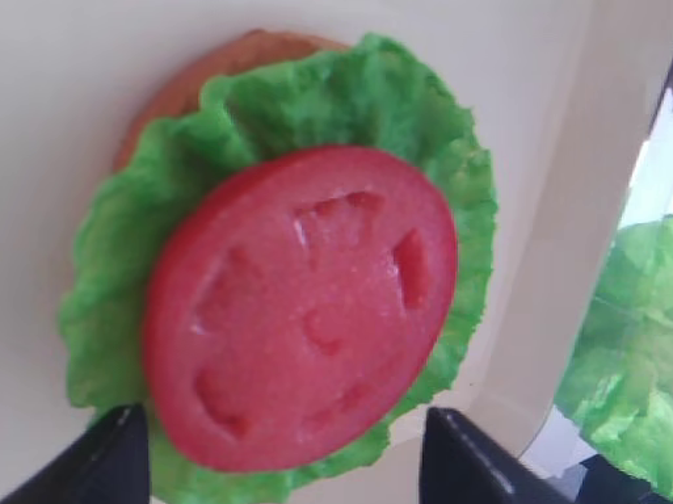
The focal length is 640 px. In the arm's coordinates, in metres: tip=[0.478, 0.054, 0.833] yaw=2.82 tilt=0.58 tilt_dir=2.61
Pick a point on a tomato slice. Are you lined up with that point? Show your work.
Tomato slice: pixel (299, 297)
Going straight down, the gripper lands at: (236, 381)
Offset right in the picture: about 0.016 m
Offset up in the picture: about 0.016 m
Picture right, in the arm's axes = (cos(yaw), sin(yaw)) = (cos(2.82), sin(2.82)) = (-0.949, 0.316)
Picture up, in the arm's axes = (-sin(yaw), cos(yaw)) = (-0.316, -0.949)
Move = offset right * picture right + offset up * picture up = 0.016 * (-0.949, 0.316) + 0.016 * (-0.316, -0.949) = (-0.020, -0.010) m
Target = tip + move = (0.478, 0.054) + (-0.020, -0.010) = (0.458, 0.044) m
Distance to move = sqrt((-0.020)^2 + (-0.010)^2) = 0.022 m
Lined up (within 0.02 m)? 0.022 >= 0.02, so no
